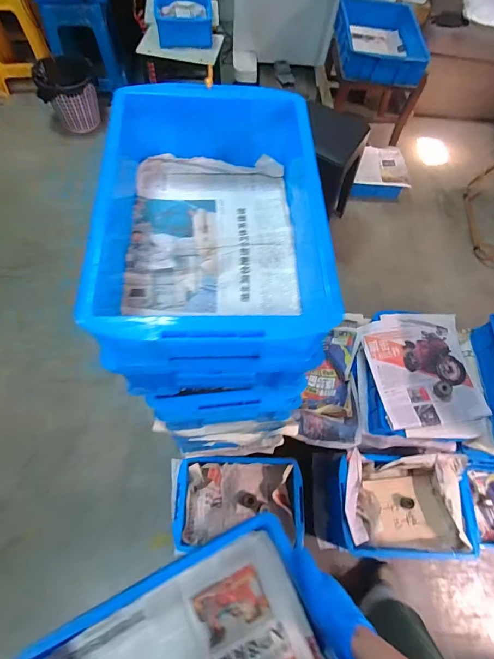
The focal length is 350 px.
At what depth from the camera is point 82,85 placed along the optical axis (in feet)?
5.633

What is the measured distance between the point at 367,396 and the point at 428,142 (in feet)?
5.849

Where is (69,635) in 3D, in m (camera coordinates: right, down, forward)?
(-0.214, 0.369, 0.428)

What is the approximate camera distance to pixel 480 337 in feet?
3.178

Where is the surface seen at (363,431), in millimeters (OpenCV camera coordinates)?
(321, 281, 979)

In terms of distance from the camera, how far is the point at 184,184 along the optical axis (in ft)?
1.687

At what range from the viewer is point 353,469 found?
3.110ft

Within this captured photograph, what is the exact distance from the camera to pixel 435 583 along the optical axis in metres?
1.117

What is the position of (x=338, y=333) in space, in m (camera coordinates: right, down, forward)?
(0.292, 0.011, 1.136)

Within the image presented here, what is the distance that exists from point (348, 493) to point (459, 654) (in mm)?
641

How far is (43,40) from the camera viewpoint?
1756mm

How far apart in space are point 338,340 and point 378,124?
149.6cm

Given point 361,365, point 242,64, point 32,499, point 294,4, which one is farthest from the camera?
point 242,64

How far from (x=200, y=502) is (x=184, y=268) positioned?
849mm

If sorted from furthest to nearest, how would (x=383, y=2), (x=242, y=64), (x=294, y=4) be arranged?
(x=242, y=64) → (x=294, y=4) → (x=383, y=2)

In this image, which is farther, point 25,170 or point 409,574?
point 25,170

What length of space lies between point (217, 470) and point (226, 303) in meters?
0.812

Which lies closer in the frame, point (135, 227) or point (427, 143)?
point (135, 227)

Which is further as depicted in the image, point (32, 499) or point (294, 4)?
point (294, 4)

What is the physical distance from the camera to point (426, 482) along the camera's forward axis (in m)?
1.009

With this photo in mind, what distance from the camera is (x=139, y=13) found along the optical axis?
1747 millimetres

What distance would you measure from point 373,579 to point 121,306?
115.3cm

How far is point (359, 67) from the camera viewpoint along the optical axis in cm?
148.2
